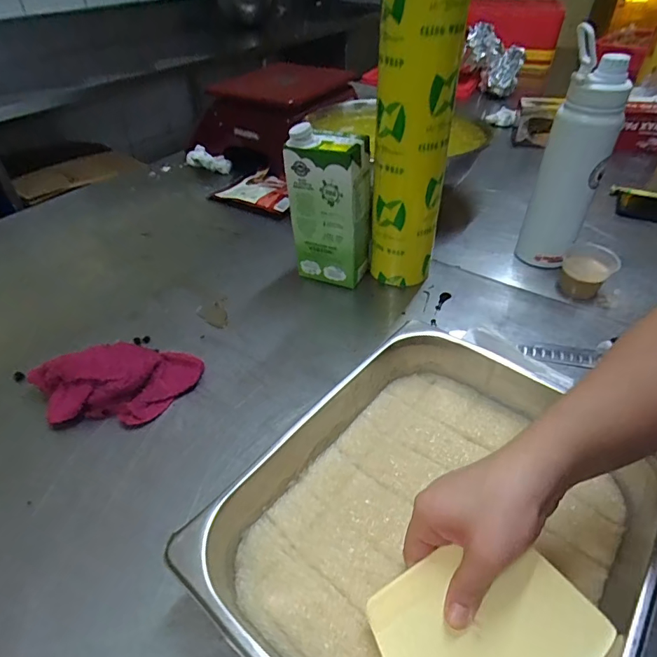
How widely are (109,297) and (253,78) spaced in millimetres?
587

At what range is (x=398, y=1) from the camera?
0.425 metres

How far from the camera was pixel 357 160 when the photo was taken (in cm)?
53.5

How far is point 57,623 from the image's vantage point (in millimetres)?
337

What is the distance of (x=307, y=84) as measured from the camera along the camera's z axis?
101.9 cm

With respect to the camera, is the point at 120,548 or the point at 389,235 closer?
the point at 120,548

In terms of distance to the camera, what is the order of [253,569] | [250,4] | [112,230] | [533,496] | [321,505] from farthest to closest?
1. [250,4]
2. [112,230]
3. [321,505]
4. [253,569]
5. [533,496]

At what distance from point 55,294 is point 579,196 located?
2.653 ft

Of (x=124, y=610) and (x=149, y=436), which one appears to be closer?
(x=124, y=610)

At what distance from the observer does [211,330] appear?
0.580 metres

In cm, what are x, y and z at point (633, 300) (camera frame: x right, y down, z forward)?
(44.0, -4.0, 64.2)

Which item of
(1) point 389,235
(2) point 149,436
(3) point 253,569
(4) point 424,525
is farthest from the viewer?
(1) point 389,235

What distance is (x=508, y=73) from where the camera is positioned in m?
1.565

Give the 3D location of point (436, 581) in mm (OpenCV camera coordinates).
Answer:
(71, 167, 294)

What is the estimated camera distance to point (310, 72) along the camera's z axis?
3.249 ft

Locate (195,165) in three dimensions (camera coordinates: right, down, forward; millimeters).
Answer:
(-277, -340, 928)

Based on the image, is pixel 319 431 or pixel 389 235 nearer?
pixel 319 431

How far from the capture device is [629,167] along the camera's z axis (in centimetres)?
108.3

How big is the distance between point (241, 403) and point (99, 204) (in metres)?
0.568

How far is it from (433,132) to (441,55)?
0.077 m

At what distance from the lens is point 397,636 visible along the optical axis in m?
0.287

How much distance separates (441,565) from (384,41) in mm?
484

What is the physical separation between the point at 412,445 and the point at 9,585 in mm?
354
